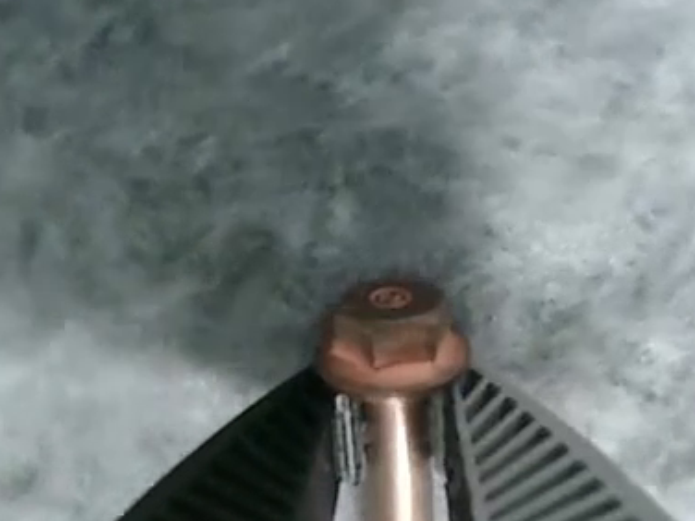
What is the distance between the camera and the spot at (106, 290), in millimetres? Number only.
126
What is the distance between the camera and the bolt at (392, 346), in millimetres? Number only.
109
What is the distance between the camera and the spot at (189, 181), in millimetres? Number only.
124
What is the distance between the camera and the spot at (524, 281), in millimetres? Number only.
128
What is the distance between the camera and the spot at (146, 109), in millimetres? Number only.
121
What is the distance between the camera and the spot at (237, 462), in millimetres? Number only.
103
